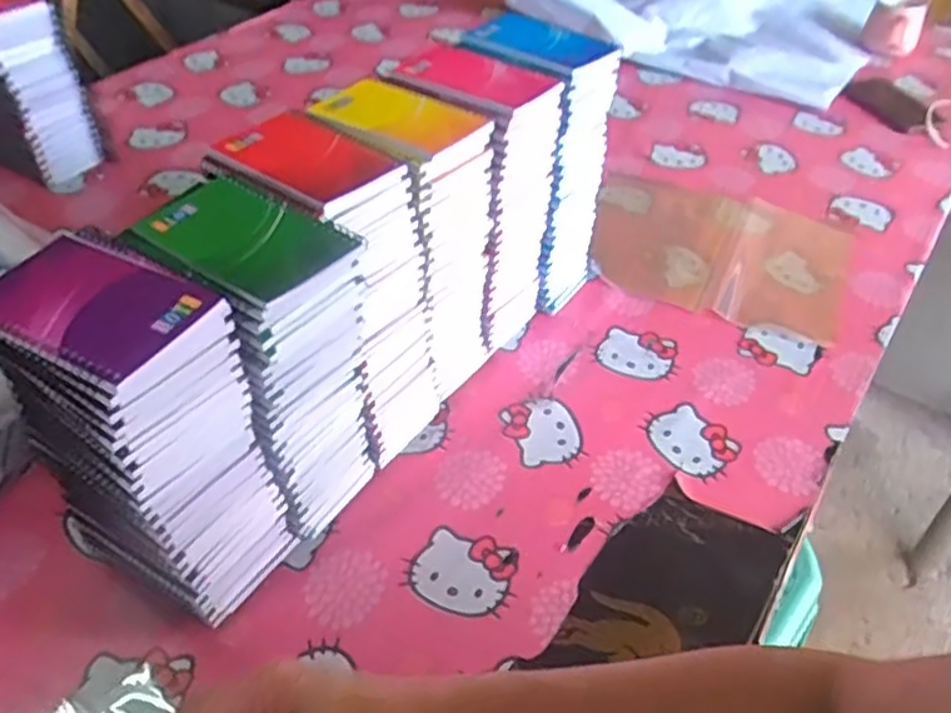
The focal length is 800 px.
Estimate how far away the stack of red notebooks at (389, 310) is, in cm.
66.2
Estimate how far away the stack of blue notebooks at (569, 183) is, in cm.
80.8
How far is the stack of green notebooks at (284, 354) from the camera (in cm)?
60.1
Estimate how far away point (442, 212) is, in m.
0.675
